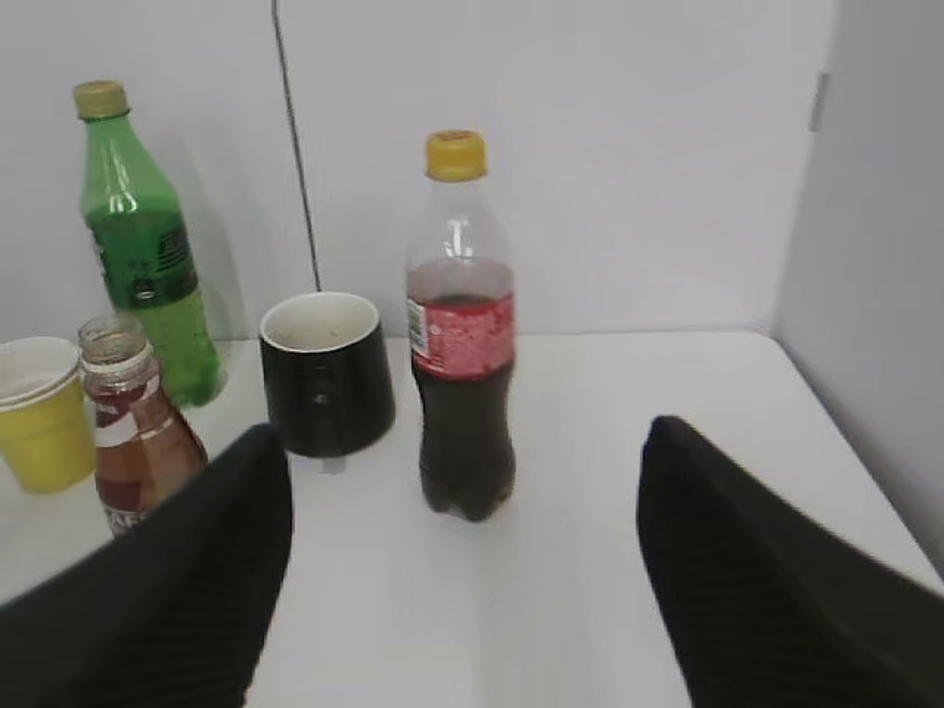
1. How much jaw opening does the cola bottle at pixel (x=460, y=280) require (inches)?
About 2.1 inches.
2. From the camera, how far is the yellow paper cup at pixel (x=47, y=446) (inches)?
About 18.0 inches.
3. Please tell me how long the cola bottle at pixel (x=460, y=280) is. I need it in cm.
About 21.6 centimeters.
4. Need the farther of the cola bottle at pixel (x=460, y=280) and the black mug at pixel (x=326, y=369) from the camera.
The black mug.
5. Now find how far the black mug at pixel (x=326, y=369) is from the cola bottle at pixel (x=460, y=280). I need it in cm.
About 13.9 centimeters.
